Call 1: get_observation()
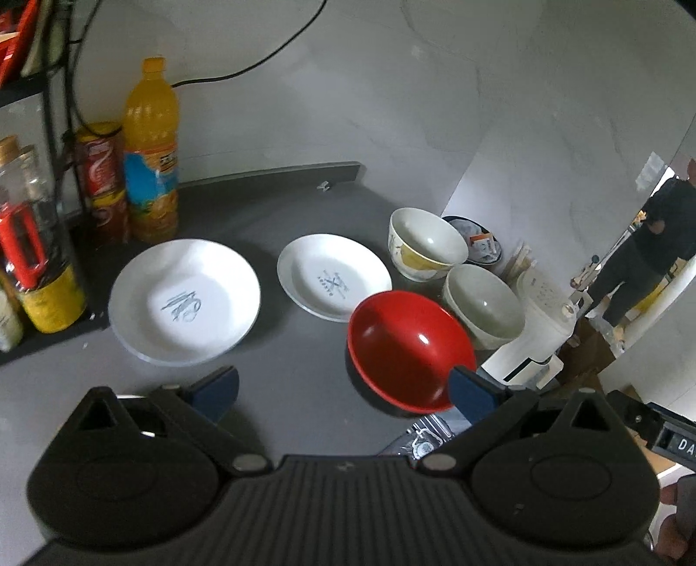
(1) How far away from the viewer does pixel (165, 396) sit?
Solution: Approx. 83 mm.
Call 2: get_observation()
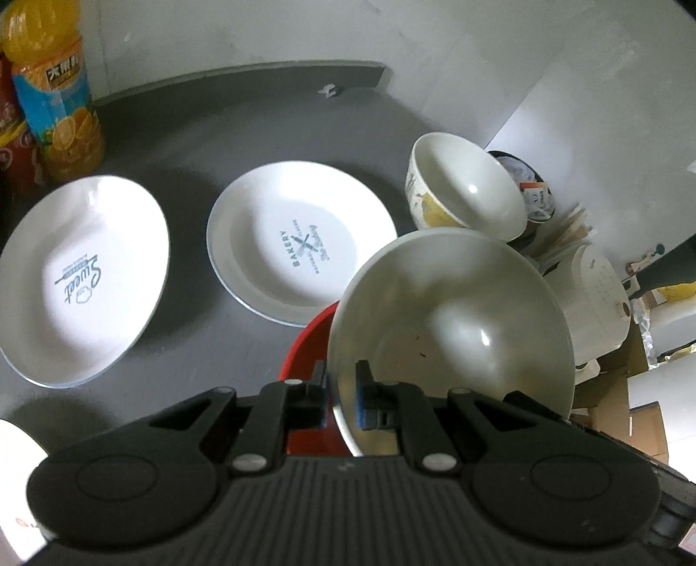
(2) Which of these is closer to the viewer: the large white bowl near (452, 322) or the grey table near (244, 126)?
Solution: The large white bowl.
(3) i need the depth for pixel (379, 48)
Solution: Approx. 415 mm.
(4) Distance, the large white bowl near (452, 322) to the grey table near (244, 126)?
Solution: Approx. 335 mm.
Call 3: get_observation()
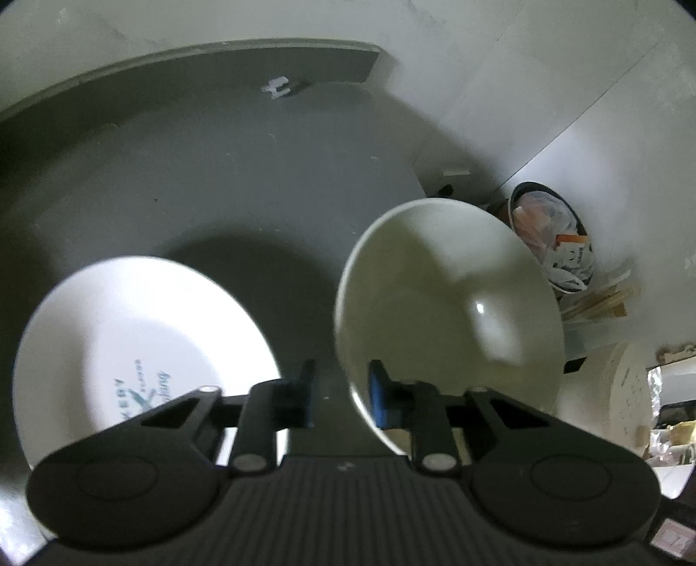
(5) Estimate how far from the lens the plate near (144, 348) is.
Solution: Approx. 165 mm.
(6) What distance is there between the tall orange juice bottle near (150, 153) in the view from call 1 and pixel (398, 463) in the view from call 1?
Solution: Approx. 441 mm.
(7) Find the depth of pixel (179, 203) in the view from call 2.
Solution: Approx. 292 mm.
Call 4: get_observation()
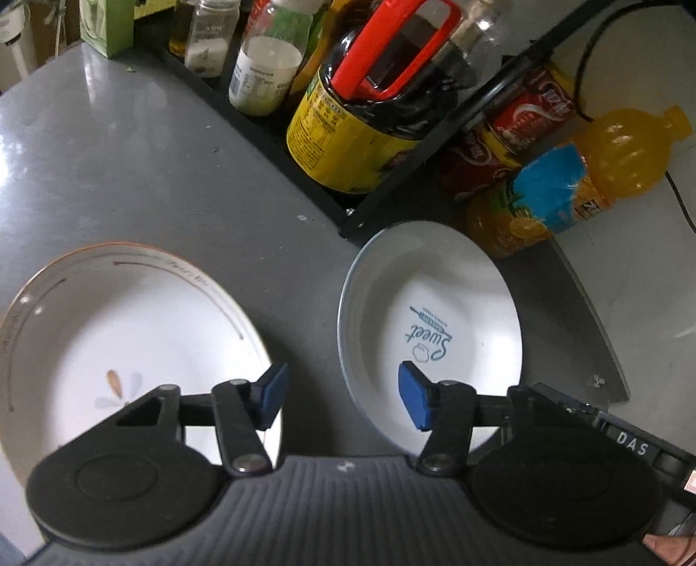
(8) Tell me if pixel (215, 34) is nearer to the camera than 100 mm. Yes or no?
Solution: No.
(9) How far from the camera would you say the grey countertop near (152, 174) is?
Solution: Approx. 219 mm.
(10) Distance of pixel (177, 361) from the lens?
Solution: Approx. 188 mm.
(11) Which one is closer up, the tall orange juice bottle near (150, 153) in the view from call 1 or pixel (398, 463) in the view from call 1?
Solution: Pixel (398, 463) in the view from call 1.
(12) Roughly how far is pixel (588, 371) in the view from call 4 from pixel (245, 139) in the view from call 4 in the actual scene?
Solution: Approx. 589 mm.
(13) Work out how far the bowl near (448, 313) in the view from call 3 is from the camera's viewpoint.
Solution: Approx. 214 mm.
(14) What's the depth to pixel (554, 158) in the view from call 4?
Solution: Approx. 241 mm.
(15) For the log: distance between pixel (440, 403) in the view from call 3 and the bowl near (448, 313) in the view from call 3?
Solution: Approx. 135 mm.
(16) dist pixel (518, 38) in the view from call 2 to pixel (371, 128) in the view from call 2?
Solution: Approx. 459 mm.
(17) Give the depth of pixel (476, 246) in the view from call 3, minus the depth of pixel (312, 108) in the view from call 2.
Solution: -212 mm.
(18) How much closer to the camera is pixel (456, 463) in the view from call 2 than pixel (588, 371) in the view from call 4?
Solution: 365 mm.
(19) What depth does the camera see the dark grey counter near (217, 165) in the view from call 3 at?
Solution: Approx. 226 mm.
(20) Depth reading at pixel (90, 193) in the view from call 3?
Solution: Approx. 187 mm.
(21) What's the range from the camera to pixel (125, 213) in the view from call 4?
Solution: Approx. 203 mm.
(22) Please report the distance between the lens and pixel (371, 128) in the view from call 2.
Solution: Approx. 423 mm.
